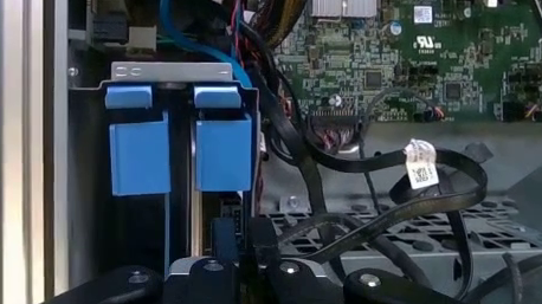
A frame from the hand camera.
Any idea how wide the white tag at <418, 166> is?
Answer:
1.4cm
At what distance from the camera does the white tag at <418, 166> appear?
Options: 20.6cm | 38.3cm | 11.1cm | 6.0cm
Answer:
20.6cm
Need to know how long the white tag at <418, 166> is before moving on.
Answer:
2.1cm
